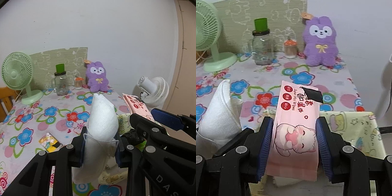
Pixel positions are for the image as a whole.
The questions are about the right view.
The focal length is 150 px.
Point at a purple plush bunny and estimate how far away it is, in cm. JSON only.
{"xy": [321, 42], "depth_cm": 56.0}
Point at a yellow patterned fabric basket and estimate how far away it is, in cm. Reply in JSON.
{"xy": [358, 123], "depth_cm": 25.2}
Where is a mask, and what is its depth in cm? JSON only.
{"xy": [222, 111], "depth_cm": 10.8}
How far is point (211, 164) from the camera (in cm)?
6.6
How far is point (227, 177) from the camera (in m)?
0.055
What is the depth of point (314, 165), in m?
0.105
